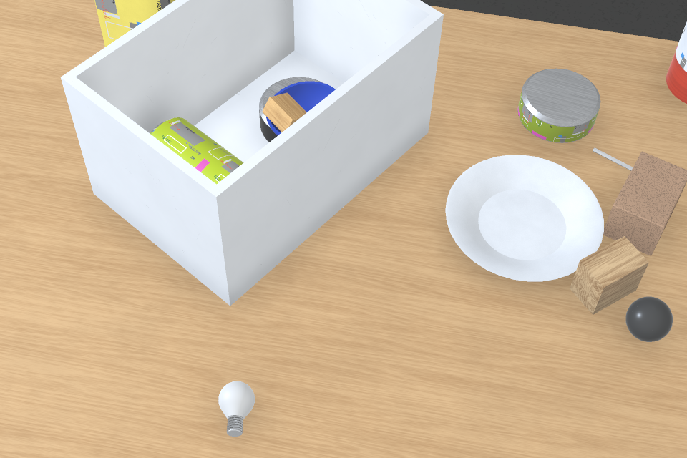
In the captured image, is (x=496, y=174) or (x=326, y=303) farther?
(x=496, y=174)

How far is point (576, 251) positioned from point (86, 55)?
590mm

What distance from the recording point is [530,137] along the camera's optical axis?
111.9cm

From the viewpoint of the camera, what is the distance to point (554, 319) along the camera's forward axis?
0.98 meters

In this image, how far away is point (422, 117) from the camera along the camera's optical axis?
108.4cm

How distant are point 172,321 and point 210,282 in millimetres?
51

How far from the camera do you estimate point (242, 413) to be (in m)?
0.90

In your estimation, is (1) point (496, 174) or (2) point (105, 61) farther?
(1) point (496, 174)

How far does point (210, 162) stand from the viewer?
997mm

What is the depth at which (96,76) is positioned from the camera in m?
0.95

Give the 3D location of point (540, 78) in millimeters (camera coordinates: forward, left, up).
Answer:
(1123, -215, 164)

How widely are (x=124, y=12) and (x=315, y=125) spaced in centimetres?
26.1

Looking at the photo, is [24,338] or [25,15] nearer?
[24,338]

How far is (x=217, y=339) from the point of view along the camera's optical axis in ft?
3.16

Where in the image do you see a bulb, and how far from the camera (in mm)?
(236, 405), 894 mm

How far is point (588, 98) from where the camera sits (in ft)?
3.63

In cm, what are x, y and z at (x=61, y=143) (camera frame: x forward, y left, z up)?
(110.0, 30.1, 9.1)

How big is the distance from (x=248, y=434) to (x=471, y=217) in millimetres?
318
